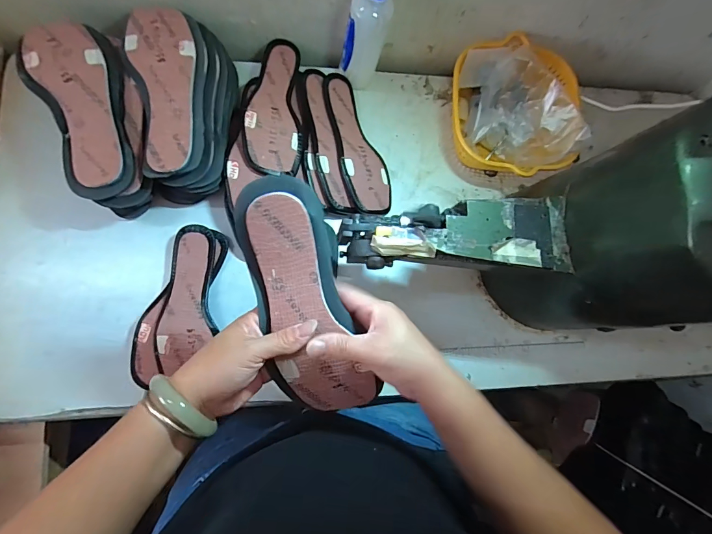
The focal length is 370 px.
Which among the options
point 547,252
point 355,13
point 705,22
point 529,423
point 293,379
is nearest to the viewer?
point 293,379

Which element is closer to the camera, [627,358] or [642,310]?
[642,310]

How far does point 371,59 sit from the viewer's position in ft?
1.793

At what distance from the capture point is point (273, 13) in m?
0.515

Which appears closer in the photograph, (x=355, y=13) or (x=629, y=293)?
(x=629, y=293)

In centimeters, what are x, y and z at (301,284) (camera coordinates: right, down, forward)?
(-4.9, 1.6, 33.0)

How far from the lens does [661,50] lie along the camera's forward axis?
59.7cm

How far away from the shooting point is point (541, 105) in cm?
55.9

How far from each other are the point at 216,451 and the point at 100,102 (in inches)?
18.70

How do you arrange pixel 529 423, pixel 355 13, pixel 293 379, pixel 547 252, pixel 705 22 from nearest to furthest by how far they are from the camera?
pixel 293 379 < pixel 547 252 < pixel 355 13 < pixel 705 22 < pixel 529 423

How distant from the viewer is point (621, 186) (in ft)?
1.197

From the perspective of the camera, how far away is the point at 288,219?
1.014 feet

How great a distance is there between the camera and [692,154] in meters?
0.295

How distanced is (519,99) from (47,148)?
69.2 cm

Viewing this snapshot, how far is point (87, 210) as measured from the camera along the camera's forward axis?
1.681 feet

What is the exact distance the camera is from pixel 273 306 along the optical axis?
0.334 m

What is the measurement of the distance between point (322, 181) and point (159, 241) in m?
0.244

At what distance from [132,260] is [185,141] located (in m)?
0.182

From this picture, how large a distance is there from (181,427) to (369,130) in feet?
1.581

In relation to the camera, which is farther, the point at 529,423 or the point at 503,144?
the point at 529,423

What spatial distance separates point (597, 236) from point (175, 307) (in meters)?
0.506

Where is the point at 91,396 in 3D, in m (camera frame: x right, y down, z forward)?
(-0.342, 0.168, 0.477)

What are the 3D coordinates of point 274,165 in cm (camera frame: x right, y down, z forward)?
(-11.1, -13.8, 50.2)
